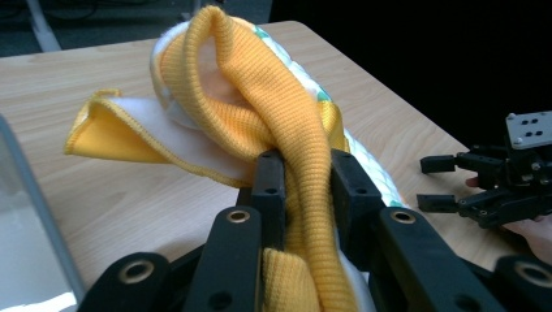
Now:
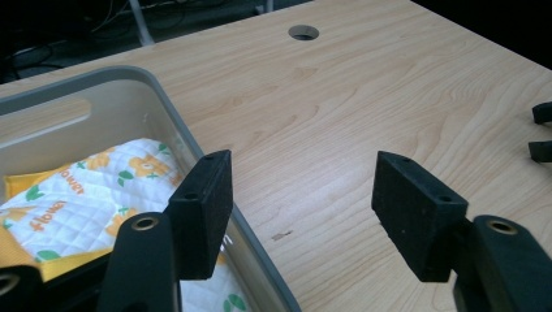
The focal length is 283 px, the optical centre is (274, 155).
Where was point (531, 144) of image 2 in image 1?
[418, 196]
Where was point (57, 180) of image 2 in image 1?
out of view
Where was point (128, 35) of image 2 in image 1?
[17, 20]
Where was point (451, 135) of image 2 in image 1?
hidden
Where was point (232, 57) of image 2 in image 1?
[136, 83]
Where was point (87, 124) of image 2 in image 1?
out of view
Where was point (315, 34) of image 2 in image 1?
hidden
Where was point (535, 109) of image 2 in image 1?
[422, 161]
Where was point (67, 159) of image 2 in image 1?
out of view
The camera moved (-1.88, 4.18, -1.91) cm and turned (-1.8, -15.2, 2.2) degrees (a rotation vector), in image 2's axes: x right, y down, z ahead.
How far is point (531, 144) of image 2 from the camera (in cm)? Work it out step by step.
In image 1: (418, 196)
Lens distortion: small
Corrected for the turn = (418, 196) rotated by (1.8, 15.2, -2.2) degrees = (531, 186)
Shift in y = 186 − 144 = 42 px
Pixels from centre = 186 − 155 = 31 px
Depth = (focal length × move down − pixels from centre × move ahead) / shift = (283 × 4.18 − 31 × (-1.91)) / 42 = (1182.94 − (-59.21)) / 42 = 1242.15 / 42 = 29.6 cm
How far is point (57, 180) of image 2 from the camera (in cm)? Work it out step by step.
In image 1: out of view, so can't triangulate
Depth by eye ≈ 21.8 cm
